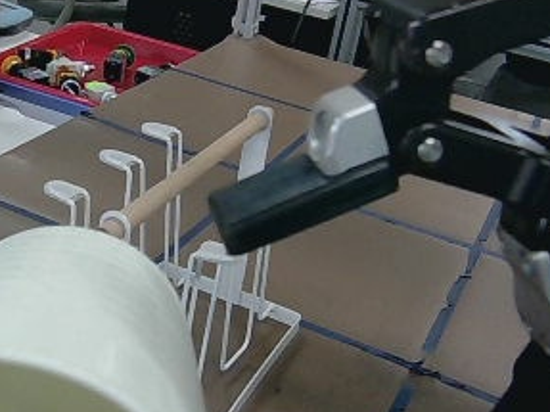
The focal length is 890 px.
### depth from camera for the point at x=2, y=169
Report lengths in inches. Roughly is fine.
Somewhere near 35 in.

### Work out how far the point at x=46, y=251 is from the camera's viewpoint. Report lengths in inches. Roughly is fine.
8 in.

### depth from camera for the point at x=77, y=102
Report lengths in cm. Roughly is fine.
It's about 120 cm away.

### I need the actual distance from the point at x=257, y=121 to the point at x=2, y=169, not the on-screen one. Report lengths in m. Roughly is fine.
About 0.35 m.

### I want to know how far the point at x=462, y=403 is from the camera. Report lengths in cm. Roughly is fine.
The camera is 71 cm from the point at x=462, y=403.

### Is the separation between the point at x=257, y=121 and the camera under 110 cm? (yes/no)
yes

